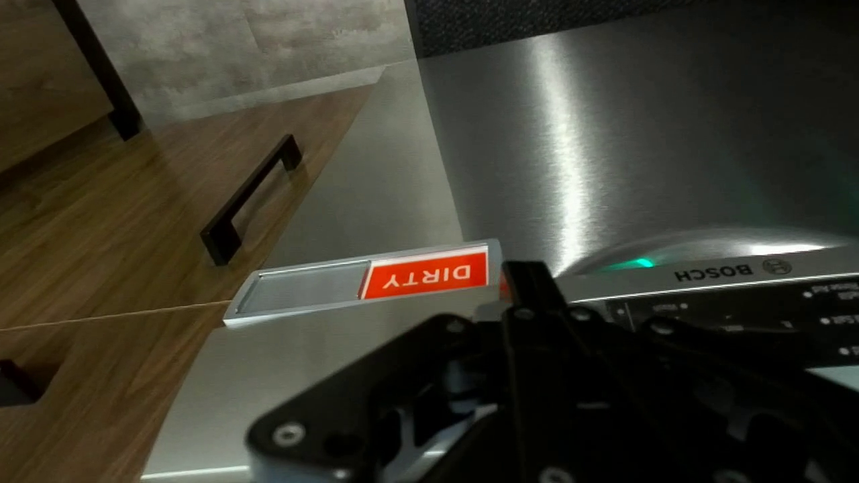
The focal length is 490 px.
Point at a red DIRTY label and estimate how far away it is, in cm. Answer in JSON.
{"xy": [433, 272], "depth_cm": 30.5}
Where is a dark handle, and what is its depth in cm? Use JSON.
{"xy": [219, 235], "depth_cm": 41.8}
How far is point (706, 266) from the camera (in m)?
0.246
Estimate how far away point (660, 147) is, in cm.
39.9
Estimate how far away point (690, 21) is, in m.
0.704
